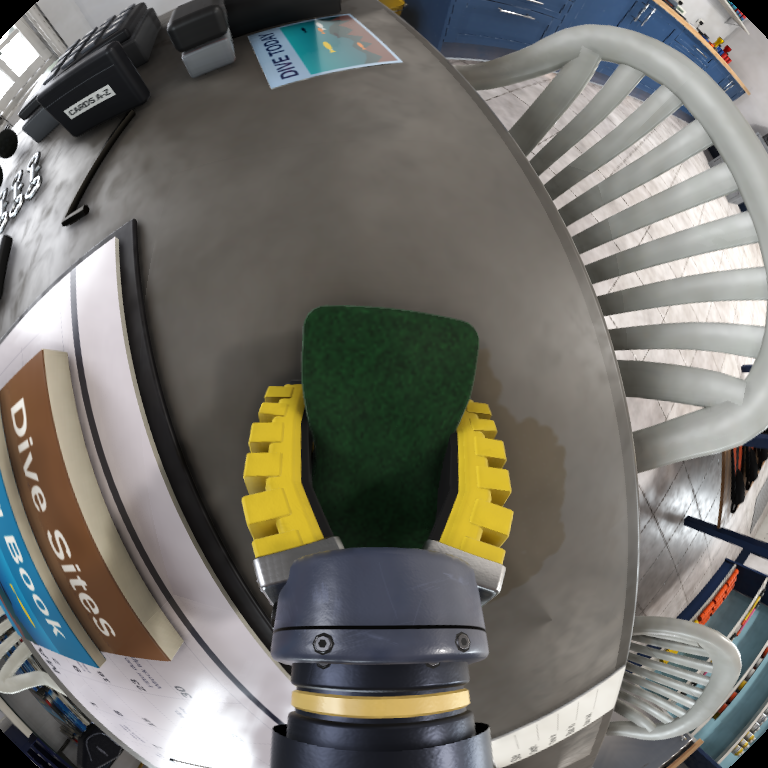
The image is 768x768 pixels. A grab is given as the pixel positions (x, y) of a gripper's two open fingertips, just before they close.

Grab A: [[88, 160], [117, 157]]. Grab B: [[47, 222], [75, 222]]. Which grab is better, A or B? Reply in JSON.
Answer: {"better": "A", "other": "finger_hits_object"}

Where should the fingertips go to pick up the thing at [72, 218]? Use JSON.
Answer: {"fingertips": [[77, 176], [116, 164]]}

